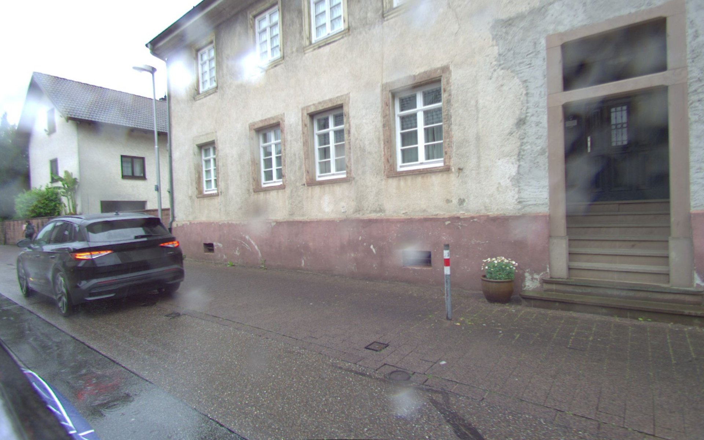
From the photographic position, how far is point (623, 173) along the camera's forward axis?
6146mm

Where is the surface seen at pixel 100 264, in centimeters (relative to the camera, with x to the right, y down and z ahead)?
(-348, 64, 518)

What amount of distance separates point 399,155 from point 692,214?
4.45 metres

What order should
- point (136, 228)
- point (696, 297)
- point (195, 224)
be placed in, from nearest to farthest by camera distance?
point (696, 297) → point (136, 228) → point (195, 224)

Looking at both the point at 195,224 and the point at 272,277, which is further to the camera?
the point at 195,224

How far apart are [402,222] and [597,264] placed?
2976 mm

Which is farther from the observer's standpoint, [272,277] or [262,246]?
[262,246]

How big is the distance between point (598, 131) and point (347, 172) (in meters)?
4.52

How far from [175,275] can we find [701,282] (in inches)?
279

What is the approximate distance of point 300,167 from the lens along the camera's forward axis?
8.32m

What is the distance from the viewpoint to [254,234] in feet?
30.8

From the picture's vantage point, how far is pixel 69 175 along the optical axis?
63.7ft

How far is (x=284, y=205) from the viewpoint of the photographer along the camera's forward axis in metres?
8.69

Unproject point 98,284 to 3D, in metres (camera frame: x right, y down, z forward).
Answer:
(-3.53, 0.91, 5.21)

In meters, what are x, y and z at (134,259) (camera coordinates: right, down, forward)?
(-3.06, 0.56, 5.27)

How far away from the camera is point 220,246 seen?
10.4 metres

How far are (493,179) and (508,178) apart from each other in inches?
8.9

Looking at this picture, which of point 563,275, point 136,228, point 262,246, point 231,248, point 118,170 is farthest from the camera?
point 118,170

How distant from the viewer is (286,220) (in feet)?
28.1

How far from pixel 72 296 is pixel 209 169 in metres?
6.09

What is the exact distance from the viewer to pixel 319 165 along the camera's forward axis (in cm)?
827

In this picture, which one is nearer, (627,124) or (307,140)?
(627,124)

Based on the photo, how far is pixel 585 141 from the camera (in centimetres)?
643
